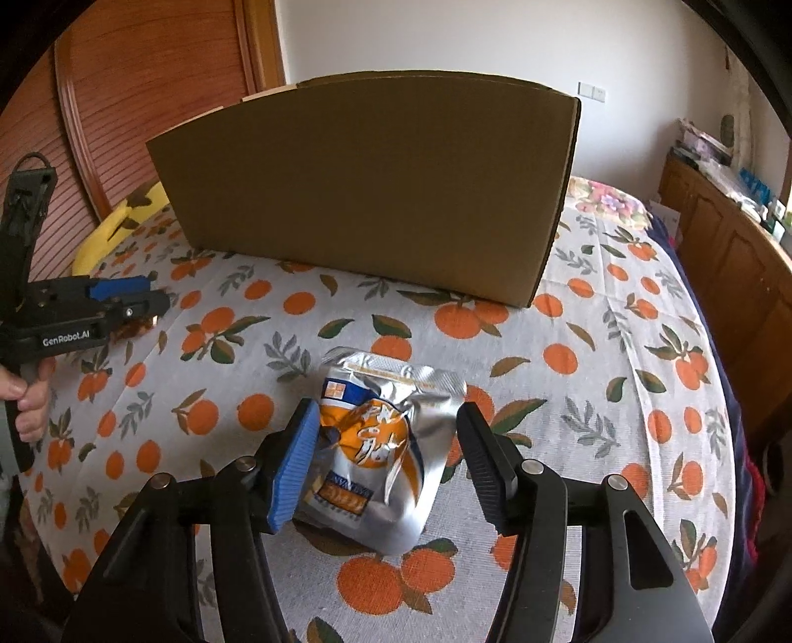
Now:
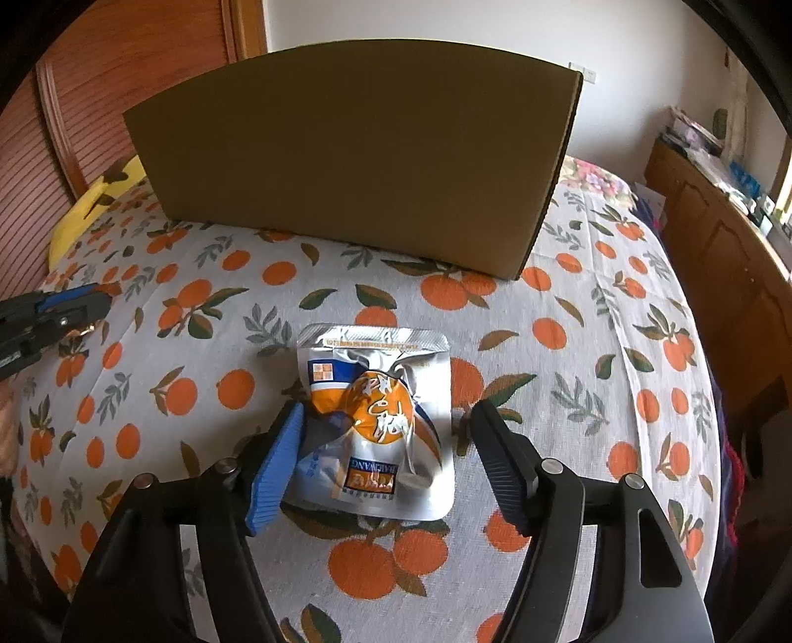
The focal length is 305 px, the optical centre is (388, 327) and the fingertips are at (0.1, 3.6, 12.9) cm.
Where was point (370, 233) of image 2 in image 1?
[386, 265]
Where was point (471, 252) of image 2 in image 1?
[483, 282]
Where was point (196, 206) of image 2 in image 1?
[218, 236]
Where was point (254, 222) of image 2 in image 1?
[274, 252]
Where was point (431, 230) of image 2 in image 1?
[444, 261]
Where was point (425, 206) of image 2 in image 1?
[437, 239]
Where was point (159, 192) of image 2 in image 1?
[182, 221]
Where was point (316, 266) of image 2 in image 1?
[334, 296]
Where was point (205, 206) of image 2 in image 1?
[227, 236]
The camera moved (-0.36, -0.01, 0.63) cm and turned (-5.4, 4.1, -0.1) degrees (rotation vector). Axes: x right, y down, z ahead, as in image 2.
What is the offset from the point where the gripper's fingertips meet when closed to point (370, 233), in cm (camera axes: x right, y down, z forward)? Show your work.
Same point in image 1: (386, 265)
Lens distortion: small
With the camera's turn undone = (386, 265) rotated by (5.4, -4.1, 0.1) degrees = (364, 234)
Disparity in x = 364 - 370 = -6 px, too small to triangulate
Depth by eye ~ 17.3 cm
Right of the camera ~ -1.0 cm
Down from the camera ~ -5.5 cm
Offset = (right, down, depth) - fingertips = (-1.0, -5.5, 17.3) - (0.1, 3.6, 12.9) = (-1.1, -9.1, 4.4) cm
Would the fingertips close on that exact spot? no
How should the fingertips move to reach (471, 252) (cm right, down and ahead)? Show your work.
Same point in image 1: (483, 282)
Lens distortion: small
With the camera's turn undone = (483, 282) rotated by (5.4, -4.1, 0.1) degrees = (461, 253)
Disparity in x = 461 - 471 = -10 px
Pixels from centre = 461 - 388 = 73 px
Depth = (focal length * move right - pixels from centre * move ahead) / disparity = (305 * (-0.36) - 73 * 0.63) / (-10) = (-109.8 - 45.99) / (-10) = -155.79 / (-10) = 15.6 cm
Right of the camera ~ 4.5 cm
Down from the camera ~ -4.0 cm
Offset = (right, down, depth) - fingertips = (4.5, -4.0, 15.6) - (0.1, 3.6, 12.9) = (4.4, -7.6, 2.7) cm
Would the fingertips close on that exact spot? no
